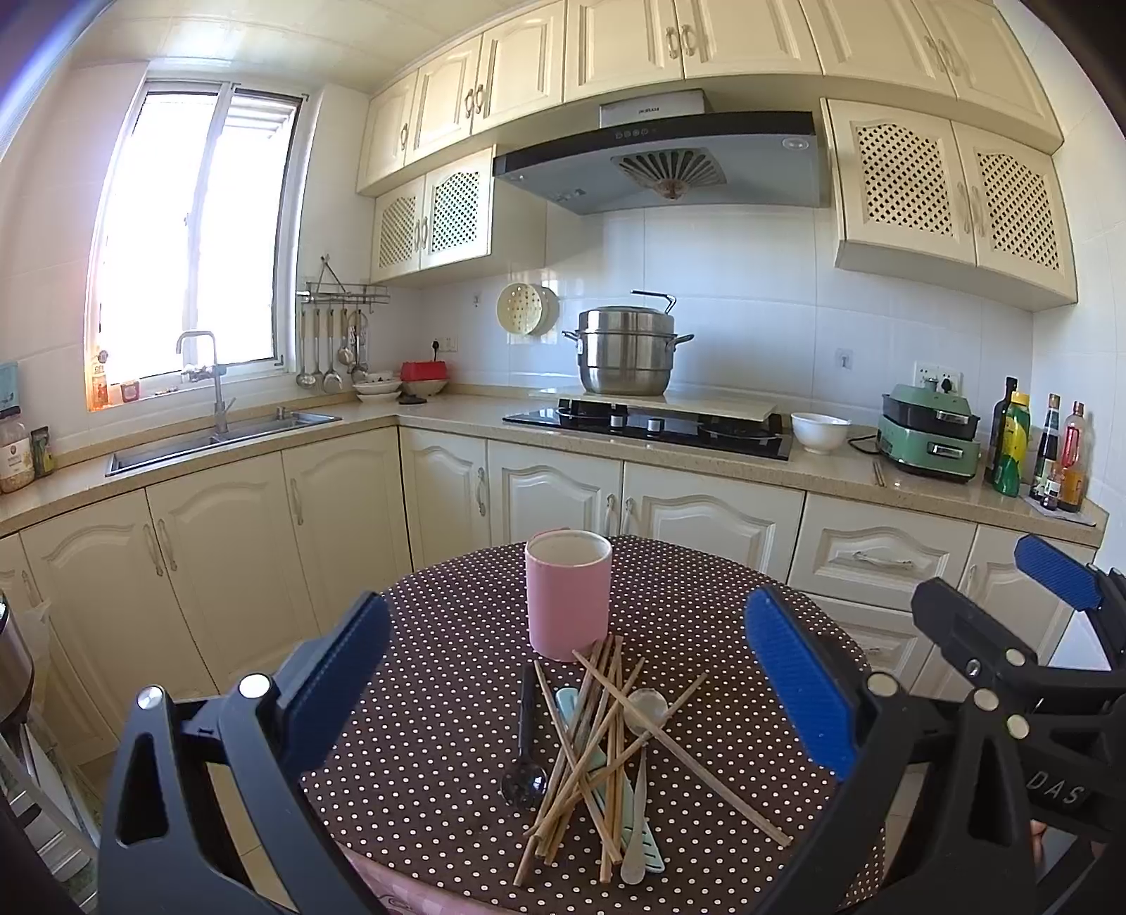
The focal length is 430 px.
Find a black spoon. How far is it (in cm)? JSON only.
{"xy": [525, 761], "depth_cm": 26.7}
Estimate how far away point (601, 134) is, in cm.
83.9
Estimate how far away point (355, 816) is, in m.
0.20
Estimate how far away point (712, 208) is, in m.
1.18
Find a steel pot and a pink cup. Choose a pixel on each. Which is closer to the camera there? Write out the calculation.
Steel pot: at (625, 350), depth ≈ 111.4 cm
Pink cup: at (568, 595), depth ≈ 37.1 cm
Depths: 37.1 < 111.4
Answer: pink cup
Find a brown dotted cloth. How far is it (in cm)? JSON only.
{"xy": [437, 711], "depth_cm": 31.2}
